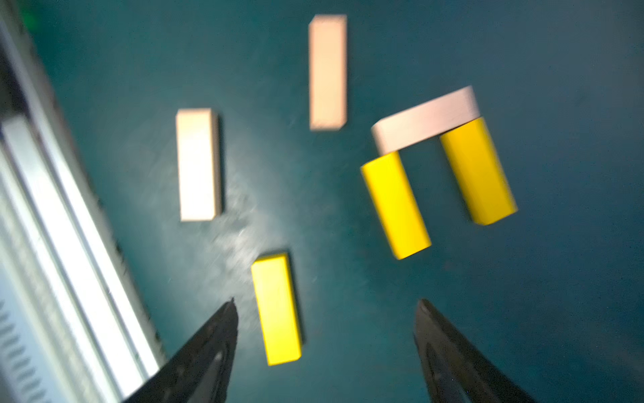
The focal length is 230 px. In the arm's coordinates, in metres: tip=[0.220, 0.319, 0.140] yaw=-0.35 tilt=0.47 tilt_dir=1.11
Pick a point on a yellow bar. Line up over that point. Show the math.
Yellow bar: pixel (271, 274)
Where the gripper would land: (314, 251)
Offset right in the image ≈ -0.039 m
Offset up in the image ≈ -0.018 m
Image right, in the arm's axes = (cos(yaw), sin(yaw)) = (cos(-0.35), sin(-0.35)) = (0.939, -0.343)
Image up, in the arm's axes = (-sin(yaw), cos(yaw)) = (0.343, 0.939)
Move = offset right × image right + offset up × image up = -0.039 × (0.939, -0.343) + (-0.018) × (0.343, 0.939) = (-0.043, -0.004) m
Goal = tip + move = (0.220, 0.319) + (-0.043, -0.004) = (0.177, 0.315) m
Distance to move = √((-0.043)² + (-0.004)²) = 0.043 m
Already lined up (within 0.02 m)? 0.043 ≥ 0.02, so no
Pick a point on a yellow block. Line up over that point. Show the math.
Yellow block: pixel (383, 172)
Where the gripper would land: (314, 251)
Offset right in the image ≈ 0.064 m
Offset up in the image ≈ 0.072 m
Image right, in the arm's axes = (cos(yaw), sin(yaw)) = (cos(-0.35), sin(-0.35)) = (0.939, -0.343)
Image up, in the arm's axes = (-sin(yaw), cos(yaw)) = (0.343, 0.939)
Move = offset right × image right + offset up × image up = 0.064 × (0.939, -0.343) + 0.072 × (0.343, 0.939) = (0.085, 0.046) m
Goal = tip + move = (0.220, 0.319) + (0.085, 0.046) = (0.305, 0.365) m
Distance to move = √(0.085² + 0.046²) = 0.097 m
Already lined up (within 0.02 m)? 0.097 ≥ 0.02, so no
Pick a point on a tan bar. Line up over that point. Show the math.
Tan bar: pixel (327, 27)
Where the gripper would land: (314, 251)
Offset right in the image ≈ 0.010 m
Offset up in the image ≈ 0.197 m
Image right, in the arm's axes = (cos(yaw), sin(yaw)) = (cos(-0.35), sin(-0.35)) = (0.939, -0.343)
Image up, in the arm's axes = (-sin(yaw), cos(yaw)) = (0.343, 0.939)
Move = offset right × image right + offset up × image up = 0.010 × (0.939, -0.343) + 0.197 × (0.343, 0.939) = (0.077, 0.182) m
Goal = tip + move = (0.220, 0.319) + (0.077, 0.182) = (0.297, 0.501) m
Distance to move = √(0.077² + 0.182²) = 0.198 m
Already lined up (within 0.02 m)? 0.198 ≥ 0.02, so no
